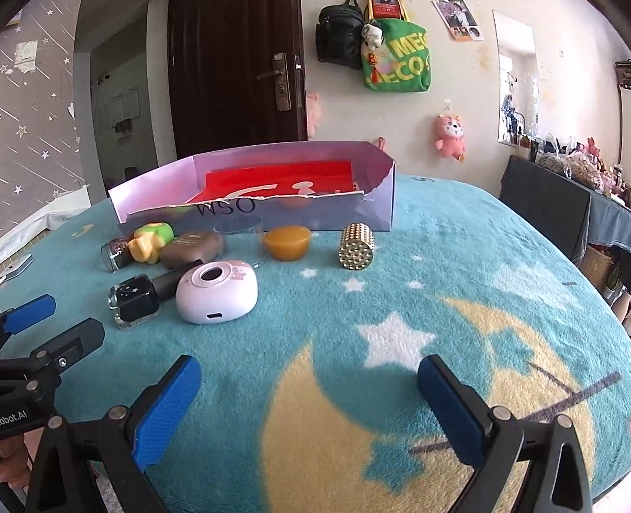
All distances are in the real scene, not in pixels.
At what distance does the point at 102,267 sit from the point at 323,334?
0.806 feet

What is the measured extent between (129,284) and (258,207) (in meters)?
0.127

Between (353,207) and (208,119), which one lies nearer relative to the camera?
(353,207)

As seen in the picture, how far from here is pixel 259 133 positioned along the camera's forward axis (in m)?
1.027

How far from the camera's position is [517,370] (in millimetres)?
96

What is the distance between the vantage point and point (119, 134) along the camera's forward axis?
315.4cm

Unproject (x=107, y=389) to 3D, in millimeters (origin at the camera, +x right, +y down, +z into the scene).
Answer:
(-111, 67, 93)

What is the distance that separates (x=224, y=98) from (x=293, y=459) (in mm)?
1289

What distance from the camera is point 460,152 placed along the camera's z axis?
1.106 m

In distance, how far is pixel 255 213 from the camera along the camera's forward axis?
0.233 m

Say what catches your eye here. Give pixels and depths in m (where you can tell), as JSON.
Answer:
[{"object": "gold studded cylinder", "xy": [356, 245], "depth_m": 0.178}, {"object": "orange puck", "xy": [286, 241], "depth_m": 0.195}, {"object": "dark table", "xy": [565, 198]}]

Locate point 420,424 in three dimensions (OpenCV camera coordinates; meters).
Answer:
(0.043, 0.066, 0.084)

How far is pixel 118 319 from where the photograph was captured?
13.0cm

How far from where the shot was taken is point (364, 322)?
0.454 feet

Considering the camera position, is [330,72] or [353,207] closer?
[353,207]

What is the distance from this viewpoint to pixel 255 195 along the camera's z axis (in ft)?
1.197

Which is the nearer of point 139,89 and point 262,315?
point 262,315

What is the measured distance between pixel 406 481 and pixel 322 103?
4.538ft
